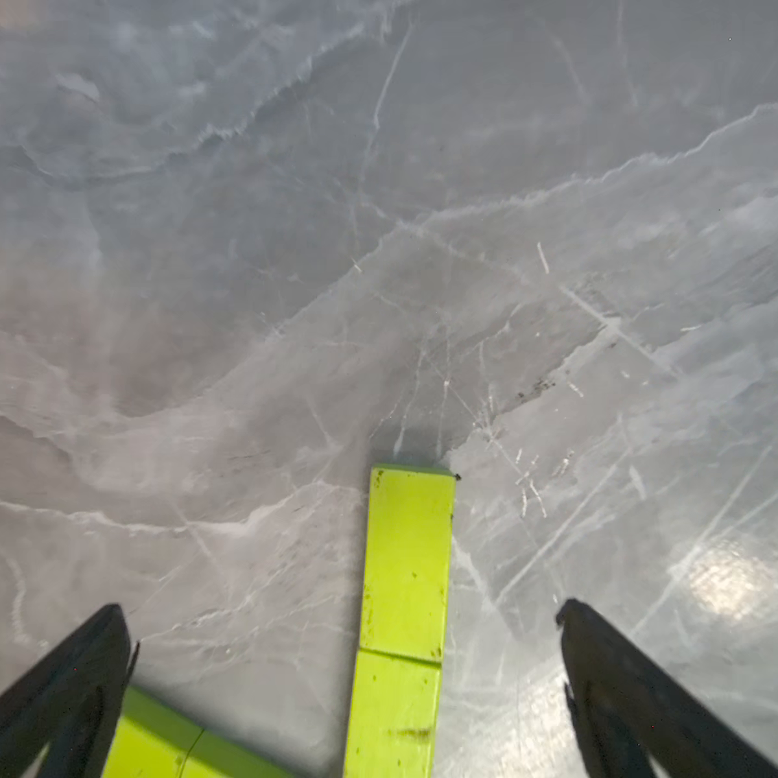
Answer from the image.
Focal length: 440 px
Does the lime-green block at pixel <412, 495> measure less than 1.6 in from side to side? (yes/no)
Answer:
yes
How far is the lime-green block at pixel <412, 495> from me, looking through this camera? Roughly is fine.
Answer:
6 in
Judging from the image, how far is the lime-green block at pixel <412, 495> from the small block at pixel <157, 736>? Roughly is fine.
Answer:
5 in
